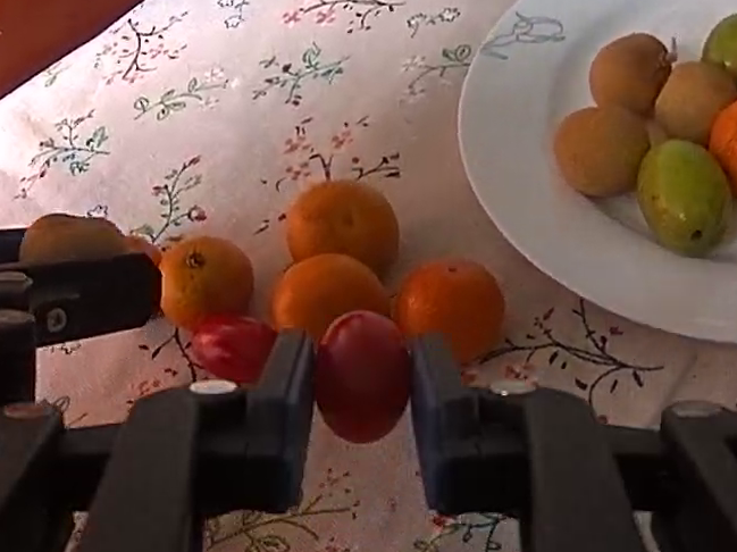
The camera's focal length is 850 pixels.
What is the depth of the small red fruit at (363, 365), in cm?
14.1
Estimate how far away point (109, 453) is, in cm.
8.4
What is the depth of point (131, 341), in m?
0.269
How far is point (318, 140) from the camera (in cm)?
32.4
